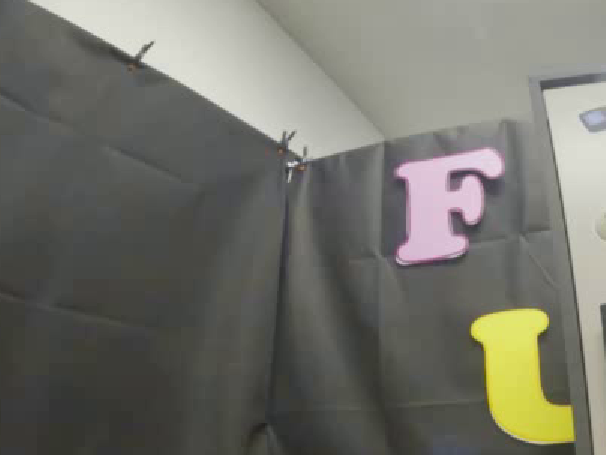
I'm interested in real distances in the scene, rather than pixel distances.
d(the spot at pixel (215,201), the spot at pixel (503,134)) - 783mm
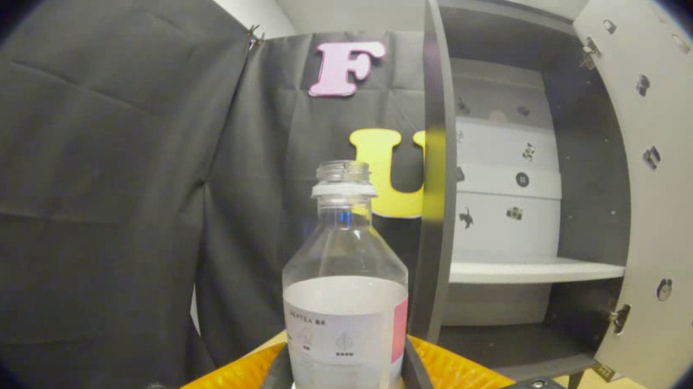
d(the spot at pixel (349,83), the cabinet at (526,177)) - 727mm
